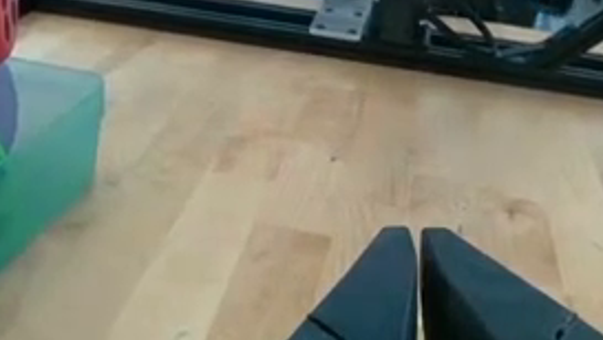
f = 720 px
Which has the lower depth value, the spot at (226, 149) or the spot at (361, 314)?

The spot at (361, 314).

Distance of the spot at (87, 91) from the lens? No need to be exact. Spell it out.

Forty-three centimetres.

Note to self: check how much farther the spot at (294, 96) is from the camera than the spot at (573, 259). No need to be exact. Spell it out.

Seventeen centimetres.

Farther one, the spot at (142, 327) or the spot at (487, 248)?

The spot at (487, 248).

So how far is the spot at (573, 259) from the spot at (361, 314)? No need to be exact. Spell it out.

Forty-one centimetres.

